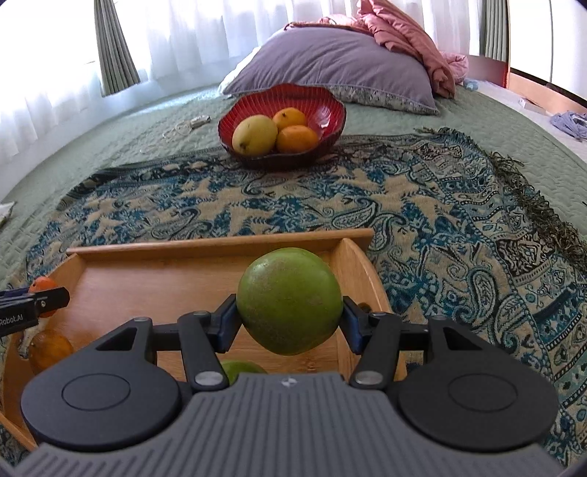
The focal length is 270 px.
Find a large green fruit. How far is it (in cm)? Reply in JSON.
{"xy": [290, 299], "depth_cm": 10.9}
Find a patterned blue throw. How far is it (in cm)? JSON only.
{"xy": [403, 206], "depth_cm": 30.3}
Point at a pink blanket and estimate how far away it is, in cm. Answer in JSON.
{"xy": [403, 37], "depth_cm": 65.5}
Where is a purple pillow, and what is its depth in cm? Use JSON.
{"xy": [330, 62], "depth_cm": 66.7}
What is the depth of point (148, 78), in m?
1.330
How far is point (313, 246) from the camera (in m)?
0.249
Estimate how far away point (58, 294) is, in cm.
17.1
